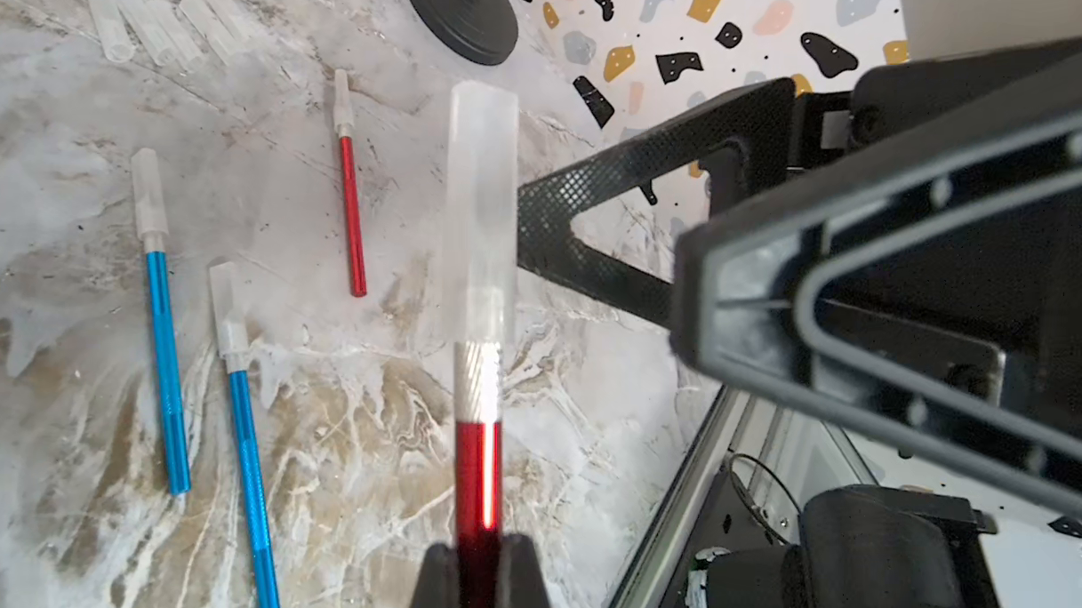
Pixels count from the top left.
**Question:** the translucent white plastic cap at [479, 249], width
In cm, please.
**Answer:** Around 1.2 cm

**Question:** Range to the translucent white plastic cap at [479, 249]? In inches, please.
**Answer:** Around 3.8 in

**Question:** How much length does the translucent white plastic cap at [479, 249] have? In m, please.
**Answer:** Around 0.040 m

